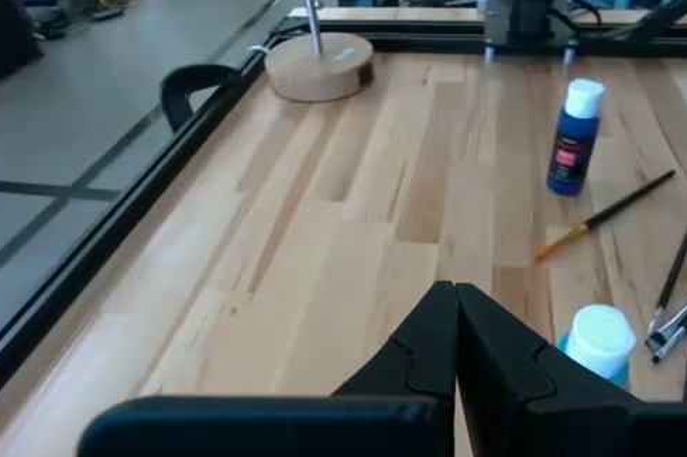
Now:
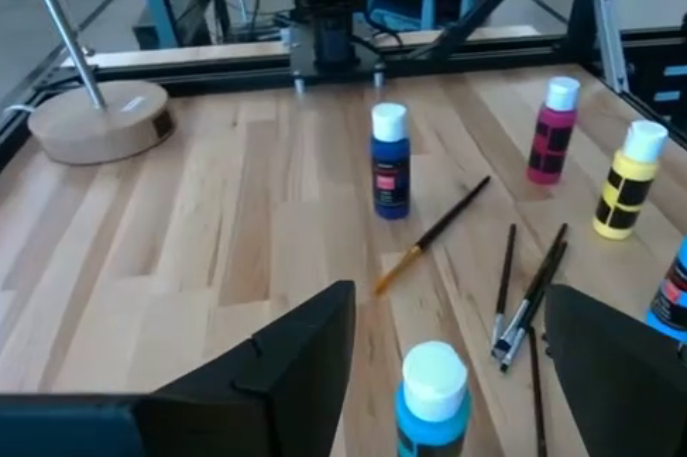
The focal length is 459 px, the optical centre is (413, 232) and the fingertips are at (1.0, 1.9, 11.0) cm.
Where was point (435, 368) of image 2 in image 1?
[602, 327]
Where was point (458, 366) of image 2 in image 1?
[626, 332]
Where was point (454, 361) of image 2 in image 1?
[623, 327]
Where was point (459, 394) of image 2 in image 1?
[621, 358]
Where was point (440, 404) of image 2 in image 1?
[601, 360]
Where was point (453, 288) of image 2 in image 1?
[615, 272]
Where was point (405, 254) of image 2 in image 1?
[571, 230]
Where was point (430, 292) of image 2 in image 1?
[591, 270]
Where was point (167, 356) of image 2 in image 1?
[348, 273]
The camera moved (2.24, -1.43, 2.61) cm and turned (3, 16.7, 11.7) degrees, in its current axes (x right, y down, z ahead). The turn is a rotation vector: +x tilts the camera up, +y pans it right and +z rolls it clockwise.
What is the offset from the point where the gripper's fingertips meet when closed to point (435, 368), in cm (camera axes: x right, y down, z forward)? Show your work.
In image 1: (602, 327)
Lens distortion: small
With the camera's turn undone = (602, 327) rotated by (-3, -16.7, -11.7) degrees = (477, 319)
Parallax in y = 319 − 368 = -49 px
Pixels from centre = 319 − 232 = 87 px
Depth = (focal length × move down − pixels from centre × move ahead) / parallax = (459 × (-1.43) − 87 × 2.61) / (-49) = (-656.37 − 227.07) / (-49) = -883.44 / (-49) = 18.0 cm
Right of the camera = (x − centre x) × depth / focal length = (435 − 413) × 18.0 / 459 = 0.9 cm
Down from the camera = (y − centre y) × depth / focal length = (368 − 232) × 18.0 / 459 = 5.3 cm
Offset = (right, down, depth) − fingertips = (0.9, 5.3, 18.0) − (1.0, 1.9, 11.0) = (-0.1, 3.4, 7.0) cm
Would the fingertips close on that exact spot? no
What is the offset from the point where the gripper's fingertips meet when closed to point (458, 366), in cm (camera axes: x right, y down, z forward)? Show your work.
In image 1: (626, 332)
Lens distortion: small
With the camera's turn undone = (626, 332) rotated by (-3, -16.7, -11.7) degrees = (498, 318)
Parallax in y = 318 − 366 = -48 px
Pixels from centre = 318 − 232 = 86 px
Depth = (focal length × move down − pixels from centre × move ahead) / parallax = (459 × (-1.43) − 86 × 2.61) / (-48) = (-656.37 − 224.46) / (-48) = -880.83 / (-48) = 18.4 cm
Right of the camera = (x − centre x) × depth / focal length = (458 − 413) × 18.4 / 459 = 1.8 cm
Down from the camera = (y − centre y) × depth / focal length = (366 − 232) × 18.4 / 459 = 5.4 cm
Offset = (right, down, depth) − fingertips = (1.8, 5.4, 18.4) − (1.0, 1.9, 11.0) = (0.8, 3.5, 7.4) cm
Would the fingertips close on that exact spot? no
